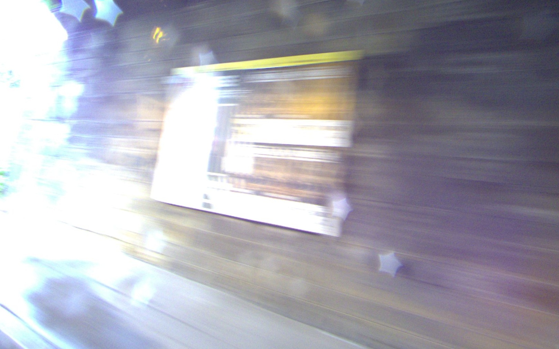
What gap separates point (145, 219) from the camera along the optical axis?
183 inches

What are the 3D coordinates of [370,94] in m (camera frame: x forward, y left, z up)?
(3.32, -0.87, 0.74)

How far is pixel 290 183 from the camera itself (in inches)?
140

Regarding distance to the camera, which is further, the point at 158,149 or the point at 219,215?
the point at 158,149

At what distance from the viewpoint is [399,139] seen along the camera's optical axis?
311cm

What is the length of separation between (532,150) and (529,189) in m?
0.28

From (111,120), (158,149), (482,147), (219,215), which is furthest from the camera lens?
(111,120)

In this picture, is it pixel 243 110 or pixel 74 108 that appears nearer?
pixel 243 110

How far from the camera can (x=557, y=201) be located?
2.51 meters

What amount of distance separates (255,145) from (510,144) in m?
2.37

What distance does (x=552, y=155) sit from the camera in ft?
8.39

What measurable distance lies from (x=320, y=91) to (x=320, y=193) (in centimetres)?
100

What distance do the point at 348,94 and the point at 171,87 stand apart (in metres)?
2.57

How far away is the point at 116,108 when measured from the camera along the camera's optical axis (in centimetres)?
529

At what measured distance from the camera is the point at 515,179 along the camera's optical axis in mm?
2635

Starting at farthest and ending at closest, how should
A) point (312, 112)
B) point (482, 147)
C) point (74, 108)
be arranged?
point (74, 108)
point (312, 112)
point (482, 147)

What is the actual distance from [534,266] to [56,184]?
22.1 ft

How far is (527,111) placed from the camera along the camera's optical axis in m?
2.67

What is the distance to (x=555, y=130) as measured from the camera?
2568 mm

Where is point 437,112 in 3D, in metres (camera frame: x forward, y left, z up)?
(2.96, -1.35, 0.51)

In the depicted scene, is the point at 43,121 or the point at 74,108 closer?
the point at 74,108

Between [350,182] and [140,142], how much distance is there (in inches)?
126

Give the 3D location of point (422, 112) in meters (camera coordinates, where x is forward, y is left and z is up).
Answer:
(3.03, -1.25, 0.53)
